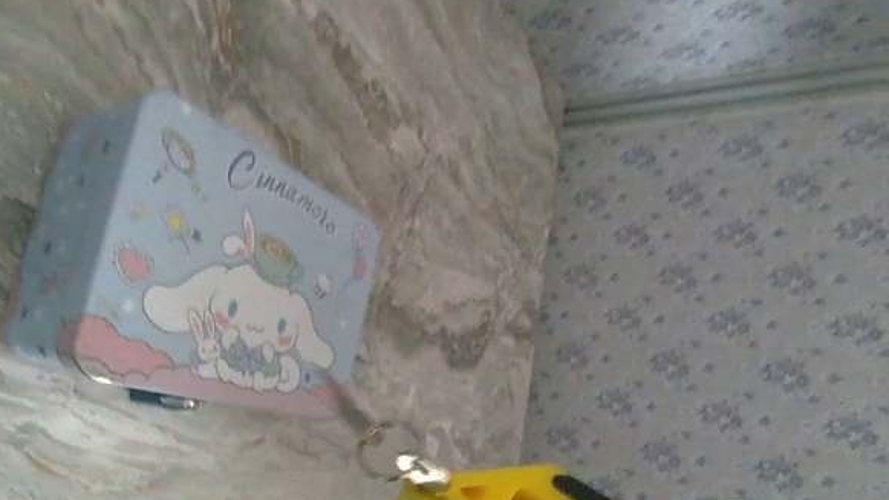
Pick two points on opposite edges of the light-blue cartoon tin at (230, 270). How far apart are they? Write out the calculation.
Actual span ≈ 18.8 cm
Opposite edges: (39, 210), (364, 312)
Apparent span = √((364 − 39)² + (312 − 210)²) = 341 px
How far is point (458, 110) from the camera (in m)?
0.626
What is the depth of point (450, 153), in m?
0.620
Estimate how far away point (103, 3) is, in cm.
31.2
